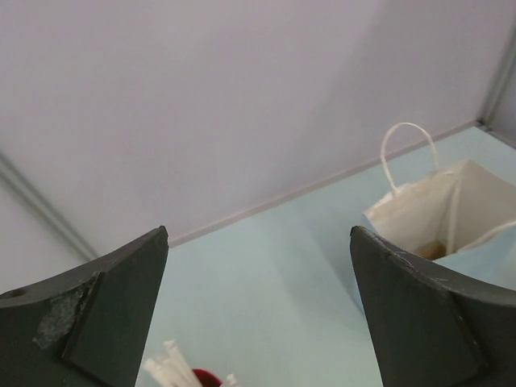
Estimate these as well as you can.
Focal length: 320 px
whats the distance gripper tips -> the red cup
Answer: The gap is 15.7 inches.
